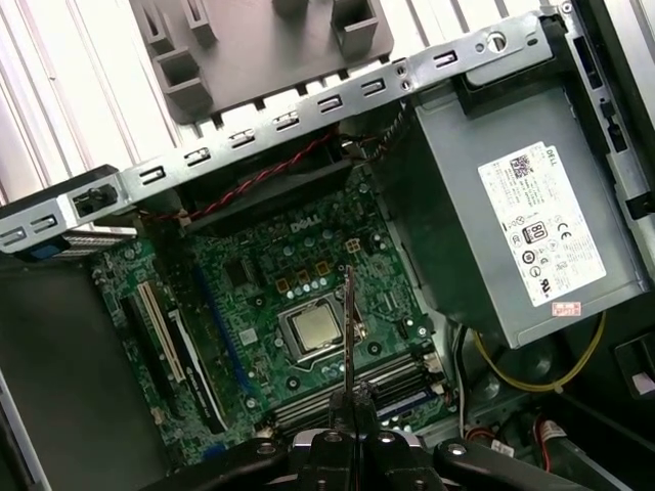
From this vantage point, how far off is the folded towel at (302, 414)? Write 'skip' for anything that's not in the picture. skip
